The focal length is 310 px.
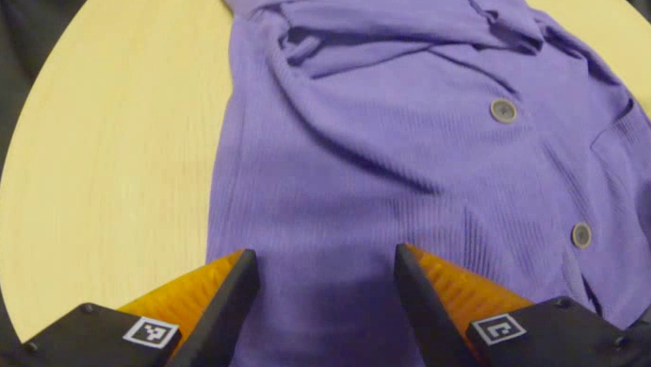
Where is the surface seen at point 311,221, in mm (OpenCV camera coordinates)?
(-8, 25, 174)

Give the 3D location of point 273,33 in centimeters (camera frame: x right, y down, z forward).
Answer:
(-3.9, -12.3, 19.0)

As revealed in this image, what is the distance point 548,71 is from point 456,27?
0.350ft

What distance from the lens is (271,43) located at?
189 mm

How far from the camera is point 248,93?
0.199 m

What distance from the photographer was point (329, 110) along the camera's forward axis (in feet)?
0.627

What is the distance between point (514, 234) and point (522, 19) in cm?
21.7

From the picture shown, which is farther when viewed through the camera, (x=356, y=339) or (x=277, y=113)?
(x=277, y=113)

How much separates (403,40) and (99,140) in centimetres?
28.3

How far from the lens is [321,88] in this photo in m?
0.202

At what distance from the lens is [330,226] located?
17.2cm

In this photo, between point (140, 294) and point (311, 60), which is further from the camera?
point (311, 60)

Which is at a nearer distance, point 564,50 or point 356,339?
point 356,339

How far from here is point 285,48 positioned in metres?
0.198

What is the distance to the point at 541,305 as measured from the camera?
74mm

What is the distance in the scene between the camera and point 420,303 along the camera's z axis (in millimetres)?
106

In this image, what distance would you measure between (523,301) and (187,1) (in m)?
0.439
